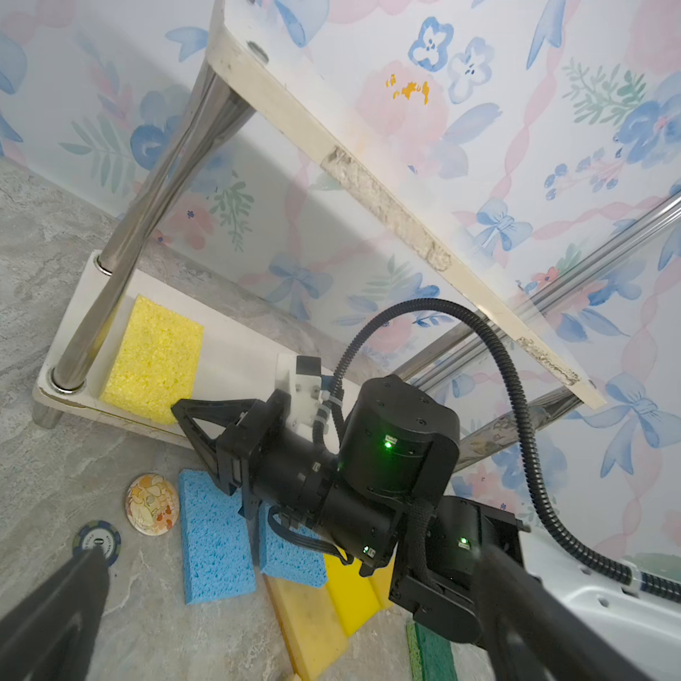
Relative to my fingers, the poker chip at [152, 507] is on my left.
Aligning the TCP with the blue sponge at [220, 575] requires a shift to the left.
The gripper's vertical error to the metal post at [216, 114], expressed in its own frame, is 101 mm up.
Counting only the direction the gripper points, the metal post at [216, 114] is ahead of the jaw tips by 165 mm.
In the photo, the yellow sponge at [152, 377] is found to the left of the gripper.
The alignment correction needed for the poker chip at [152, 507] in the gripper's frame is 133 mm left and 215 mm down.
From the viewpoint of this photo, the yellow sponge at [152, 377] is 348 mm away.
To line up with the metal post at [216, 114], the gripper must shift left.
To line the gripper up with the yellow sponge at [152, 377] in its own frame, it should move 121 mm left and 89 mm down.
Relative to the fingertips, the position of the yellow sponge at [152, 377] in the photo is higher.
